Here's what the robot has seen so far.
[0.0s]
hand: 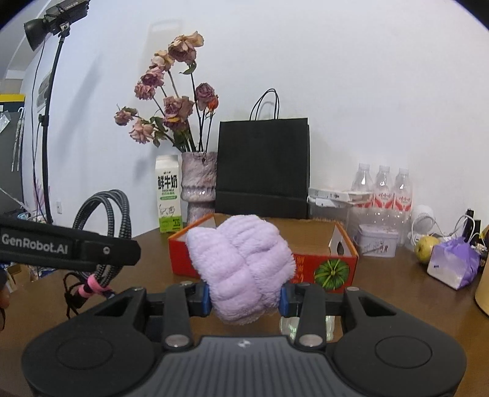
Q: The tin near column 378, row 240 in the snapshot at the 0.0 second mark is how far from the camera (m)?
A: 0.486
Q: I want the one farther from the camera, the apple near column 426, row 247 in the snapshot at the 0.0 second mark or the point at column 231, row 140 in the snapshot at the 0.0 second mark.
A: point at column 231, row 140 in the snapshot at the 0.0 second mark
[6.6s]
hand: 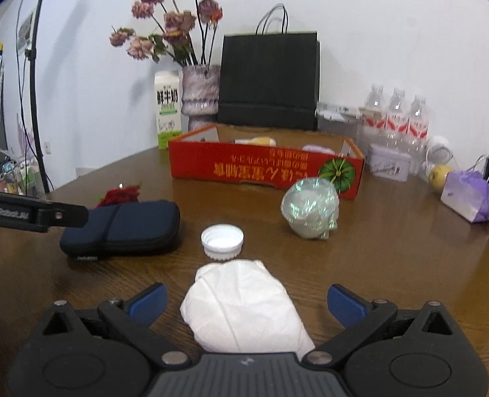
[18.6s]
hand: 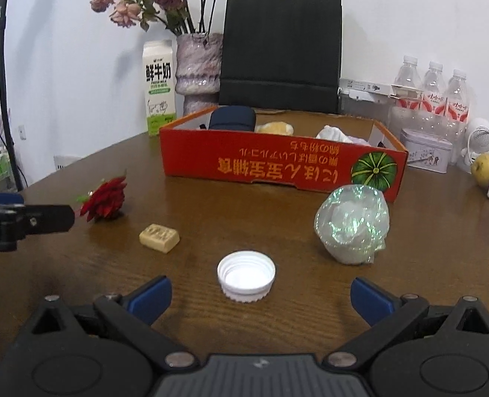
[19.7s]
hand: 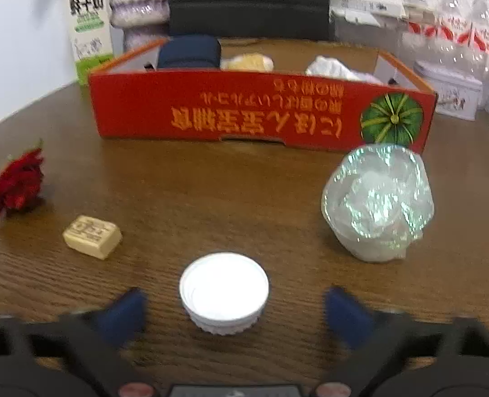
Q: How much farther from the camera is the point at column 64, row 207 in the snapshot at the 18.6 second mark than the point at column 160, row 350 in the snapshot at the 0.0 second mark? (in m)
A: 0.106
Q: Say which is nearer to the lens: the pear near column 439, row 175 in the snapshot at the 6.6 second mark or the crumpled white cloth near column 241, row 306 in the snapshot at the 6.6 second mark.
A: crumpled white cloth
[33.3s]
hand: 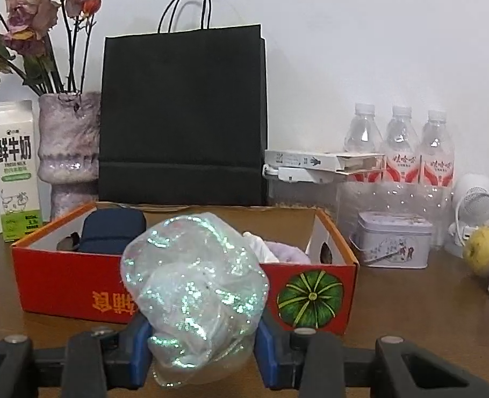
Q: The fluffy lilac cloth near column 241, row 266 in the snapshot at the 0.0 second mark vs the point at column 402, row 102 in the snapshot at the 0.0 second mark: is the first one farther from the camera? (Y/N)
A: N
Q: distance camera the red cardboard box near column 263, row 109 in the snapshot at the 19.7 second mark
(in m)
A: 0.287
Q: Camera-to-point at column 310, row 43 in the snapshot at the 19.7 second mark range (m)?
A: 0.446
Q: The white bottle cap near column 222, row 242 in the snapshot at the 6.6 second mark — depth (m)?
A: 0.231
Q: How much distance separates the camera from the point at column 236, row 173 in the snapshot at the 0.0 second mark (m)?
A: 0.611
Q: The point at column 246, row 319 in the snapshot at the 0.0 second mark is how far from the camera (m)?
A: 0.113
